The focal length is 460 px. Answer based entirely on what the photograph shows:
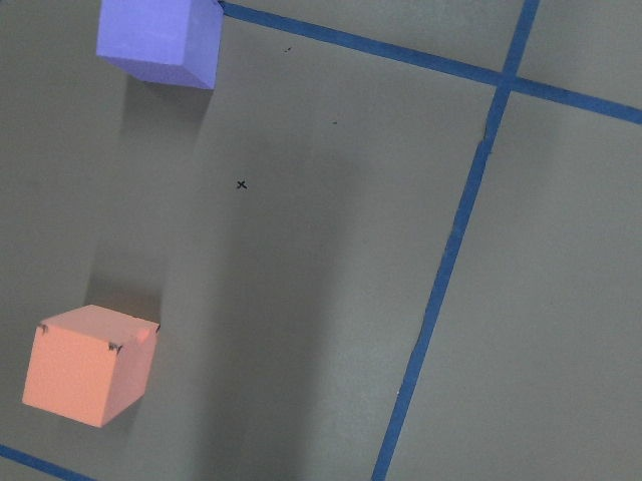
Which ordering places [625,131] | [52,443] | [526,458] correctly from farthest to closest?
[52,443]
[526,458]
[625,131]

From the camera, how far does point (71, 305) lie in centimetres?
37.5

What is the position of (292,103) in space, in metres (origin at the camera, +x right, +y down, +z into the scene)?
(-0.022, -0.102, 0.348)

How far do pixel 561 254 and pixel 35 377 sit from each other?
14.88 inches

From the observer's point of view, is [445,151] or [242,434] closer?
[445,151]

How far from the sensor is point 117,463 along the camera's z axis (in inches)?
14.95

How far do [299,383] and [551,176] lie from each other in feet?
0.800

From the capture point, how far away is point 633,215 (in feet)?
1.088

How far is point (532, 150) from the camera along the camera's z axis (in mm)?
335

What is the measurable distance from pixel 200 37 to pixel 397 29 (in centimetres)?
14.1

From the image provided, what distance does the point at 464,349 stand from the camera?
0.349 metres

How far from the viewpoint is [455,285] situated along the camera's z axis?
34.6cm

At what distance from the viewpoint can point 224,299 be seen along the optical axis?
14.29 inches

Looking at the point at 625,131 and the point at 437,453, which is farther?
the point at 437,453

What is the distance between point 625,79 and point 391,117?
166mm

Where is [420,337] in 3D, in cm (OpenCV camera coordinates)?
(7.6, 7.5, 35.1)

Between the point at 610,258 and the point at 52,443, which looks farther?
the point at 52,443

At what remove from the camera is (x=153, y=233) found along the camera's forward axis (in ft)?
1.196

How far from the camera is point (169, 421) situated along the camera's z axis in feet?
1.225

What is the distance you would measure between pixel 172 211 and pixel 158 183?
0.079 ft

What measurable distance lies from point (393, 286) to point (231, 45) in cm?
22.0

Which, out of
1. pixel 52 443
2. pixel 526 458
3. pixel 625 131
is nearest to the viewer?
pixel 625 131

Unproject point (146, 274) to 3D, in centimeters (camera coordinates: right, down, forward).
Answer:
(-13.8, 2.8, 36.7)
